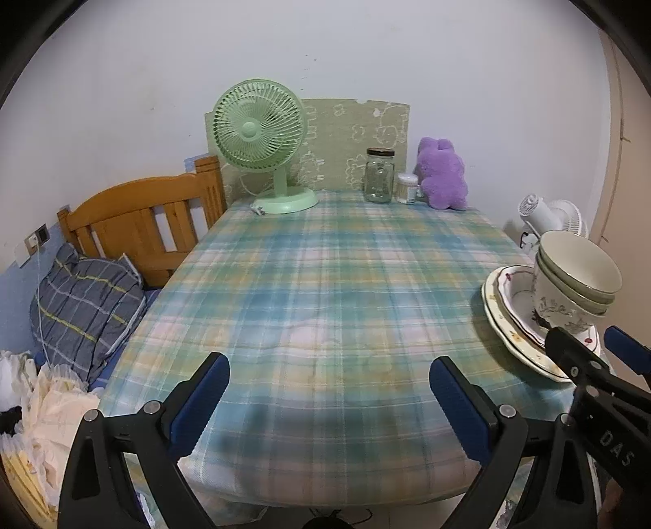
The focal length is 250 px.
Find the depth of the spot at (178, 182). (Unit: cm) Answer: The spot at (178, 182) sits about 63.8 cm away.
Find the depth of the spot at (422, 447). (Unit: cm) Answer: The spot at (422, 447) sits about 16.8 cm away.
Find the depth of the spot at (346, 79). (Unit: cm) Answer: The spot at (346, 79) sits about 51.0 cm away.
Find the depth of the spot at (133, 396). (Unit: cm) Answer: The spot at (133, 396) sits about 19.2 cm away.
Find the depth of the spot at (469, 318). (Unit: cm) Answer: The spot at (469, 318) sits about 28.7 cm away.
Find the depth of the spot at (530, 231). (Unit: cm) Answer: The spot at (530, 231) sits about 60.7 cm away.
